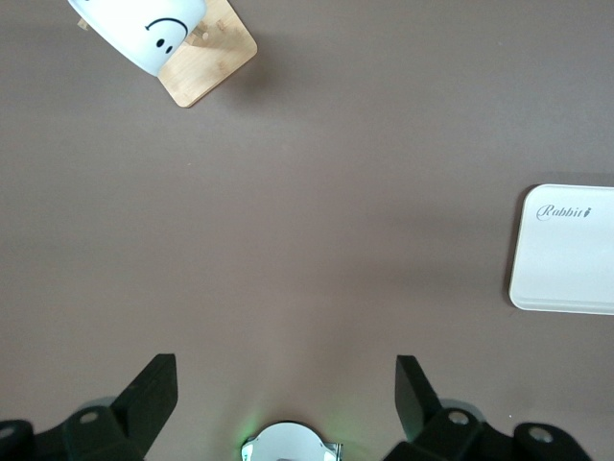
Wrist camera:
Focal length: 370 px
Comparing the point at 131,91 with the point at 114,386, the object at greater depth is the point at 114,386.
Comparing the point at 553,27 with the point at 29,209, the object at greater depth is the point at 29,209.
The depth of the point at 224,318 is 0.69 m.
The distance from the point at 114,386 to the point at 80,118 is 0.51 m.
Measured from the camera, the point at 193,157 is 0.63 m away.
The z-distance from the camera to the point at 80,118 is 0.63 m.
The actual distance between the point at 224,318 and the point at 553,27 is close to 0.72 m.
